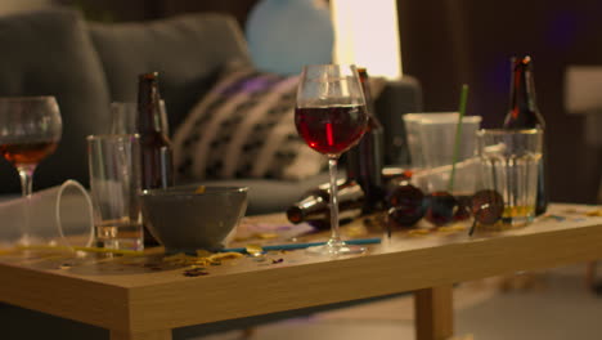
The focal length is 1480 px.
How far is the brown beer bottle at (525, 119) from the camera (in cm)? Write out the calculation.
Edges: (530, 56), (536, 215)
Physical size: about 22.1 cm
Apparent size = sqrt((536 - 530)^2 + (215 - 56)^2) = 159 px
Distance from the camera = focal length * physical size / apparent size = 1480 * 22.1 / 159 = 205.7 cm
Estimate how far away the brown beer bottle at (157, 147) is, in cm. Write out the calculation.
Edges: (148, 73), (158, 244)
Physical size: about 21.9 cm
Apparent size = sqrt((158 - 148)^2 + (244 - 73)^2) = 171 px
Distance from the camera = focal length * physical size / apparent size = 1480 * 21.9 / 171 = 189.5 cm
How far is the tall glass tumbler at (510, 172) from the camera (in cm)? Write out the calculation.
Edges: (507, 129), (507, 228)
Physical size: about 12.7 cm
Apparent size = 228 - 129 = 99 px
Distance from the camera = focal length * physical size / apparent size = 1480 * 12.7 / 99 = 189.9 cm
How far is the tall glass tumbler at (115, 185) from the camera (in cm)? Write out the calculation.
Edges: (111, 134), (119, 249)
Physical size: about 14.0 cm
Apparent size = sqrt((119 - 111)^2 + (249 - 134)^2) = 115 px
Distance from the camera = focal length * physical size / apparent size = 1480 * 14.0 / 115 = 180.2 cm
